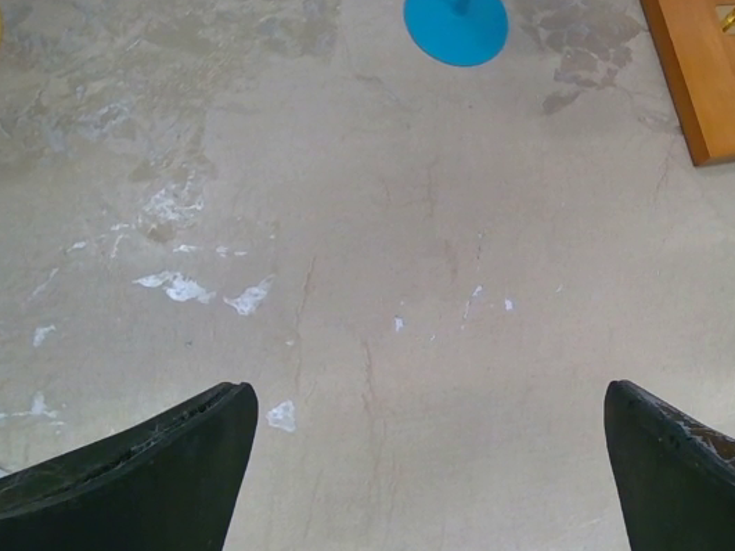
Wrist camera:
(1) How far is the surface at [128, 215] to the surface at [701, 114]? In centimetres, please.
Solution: roughly 37.9 centimeters
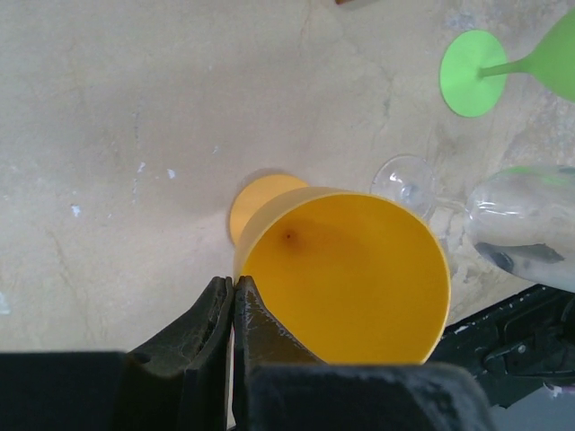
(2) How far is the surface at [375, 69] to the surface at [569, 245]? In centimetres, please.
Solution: roughly 19.4 centimeters
